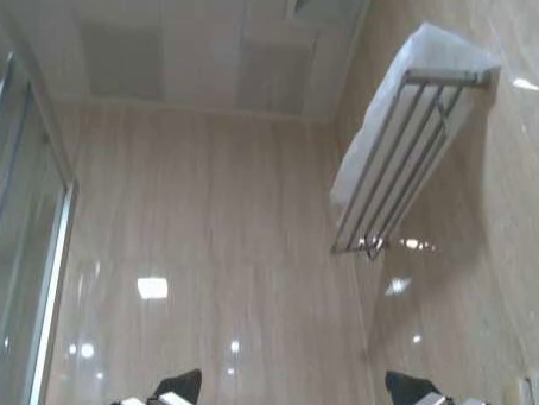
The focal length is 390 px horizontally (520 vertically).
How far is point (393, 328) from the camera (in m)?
1.249
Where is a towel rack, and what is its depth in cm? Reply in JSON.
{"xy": [401, 158], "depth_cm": 98.9}
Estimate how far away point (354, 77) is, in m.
1.595
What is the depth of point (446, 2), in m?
1.001
